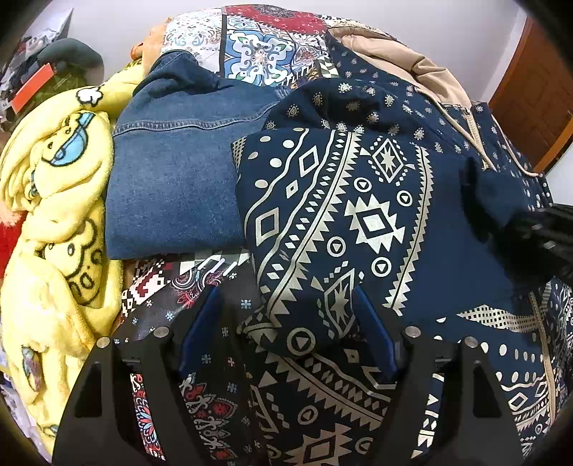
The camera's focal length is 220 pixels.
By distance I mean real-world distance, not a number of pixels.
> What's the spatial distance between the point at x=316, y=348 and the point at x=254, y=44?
About 39.9 centimetres.
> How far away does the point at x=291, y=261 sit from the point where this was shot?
Approximately 10.9 centimetres.
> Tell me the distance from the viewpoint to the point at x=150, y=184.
I'd say 14.9 centimetres.
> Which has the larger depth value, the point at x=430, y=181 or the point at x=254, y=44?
The point at x=254, y=44 is the farther one.
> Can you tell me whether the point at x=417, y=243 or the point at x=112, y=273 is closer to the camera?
It looks like the point at x=417, y=243 is nearer.
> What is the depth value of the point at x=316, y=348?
The depth is 9.1 centimetres.
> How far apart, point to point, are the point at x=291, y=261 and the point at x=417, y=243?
roughly 7.7 centimetres
